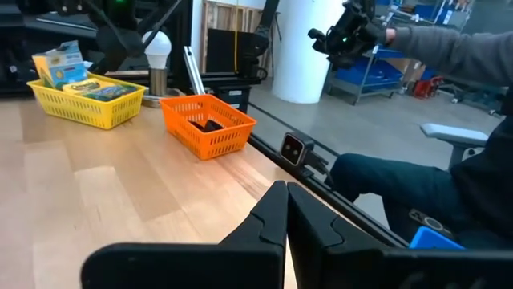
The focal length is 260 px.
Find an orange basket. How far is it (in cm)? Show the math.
Pixel: (198, 108)
Opposite edges: (160, 100), (242, 147)
Apparent size = sqrt((242 - 160)**2 + (147 - 100)**2) = 95 px
True size ~ 17.7 cm
Depth = focal length * true size / apparent size = 260 * 17.7 / 95 = 48.4 cm
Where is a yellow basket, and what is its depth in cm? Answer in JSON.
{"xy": [102, 115], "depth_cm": 45.9}
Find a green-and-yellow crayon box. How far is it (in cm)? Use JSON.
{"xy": [59, 63], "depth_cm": 46.0}
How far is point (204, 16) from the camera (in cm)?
241.5
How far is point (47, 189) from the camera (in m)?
0.334
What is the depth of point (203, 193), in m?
0.373
